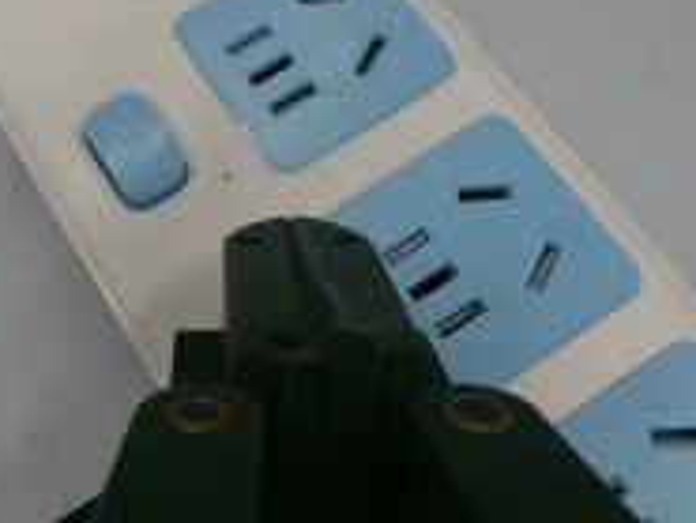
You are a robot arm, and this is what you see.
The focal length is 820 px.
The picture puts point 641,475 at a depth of 11 centimeters.
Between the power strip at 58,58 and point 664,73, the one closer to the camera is the power strip at 58,58.
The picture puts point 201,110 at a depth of 13 centimeters.
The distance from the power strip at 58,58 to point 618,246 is 9 centimeters.
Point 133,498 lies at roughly 6 centimeters from the camera.
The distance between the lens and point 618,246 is 12 centimeters.
